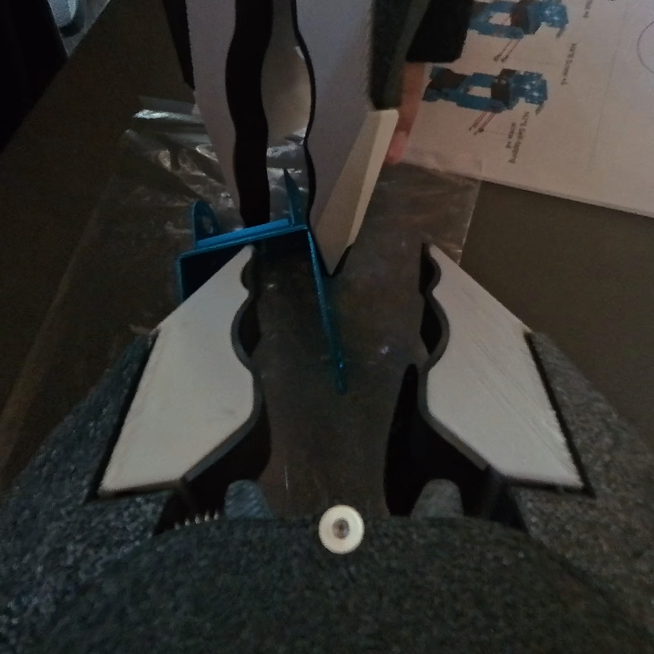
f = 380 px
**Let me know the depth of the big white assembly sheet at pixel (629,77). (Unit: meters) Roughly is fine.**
0.15 meters

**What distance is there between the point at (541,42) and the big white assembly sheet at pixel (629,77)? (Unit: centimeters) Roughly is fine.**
4 centimeters

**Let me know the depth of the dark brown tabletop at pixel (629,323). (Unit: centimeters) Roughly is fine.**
14 centimeters

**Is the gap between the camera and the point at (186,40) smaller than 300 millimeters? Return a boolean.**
true

